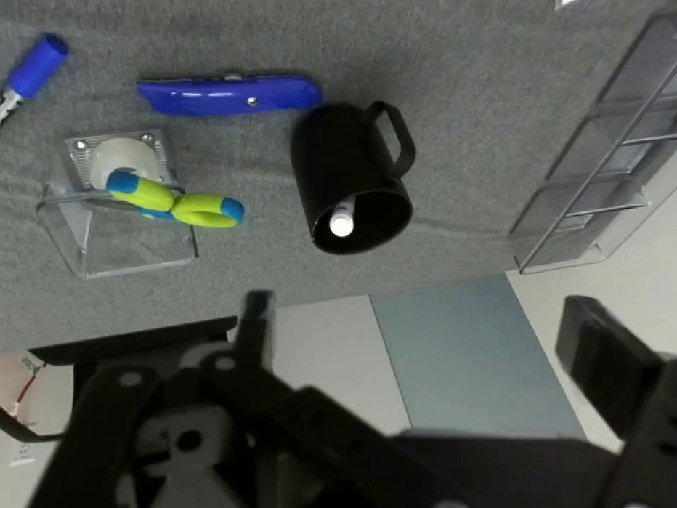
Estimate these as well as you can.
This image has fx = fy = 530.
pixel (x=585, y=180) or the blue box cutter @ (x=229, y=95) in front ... the blue box cutter @ (x=229, y=95)
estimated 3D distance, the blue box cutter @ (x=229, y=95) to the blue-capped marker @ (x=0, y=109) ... 0.158 meters
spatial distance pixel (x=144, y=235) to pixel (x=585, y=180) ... 0.485 meters
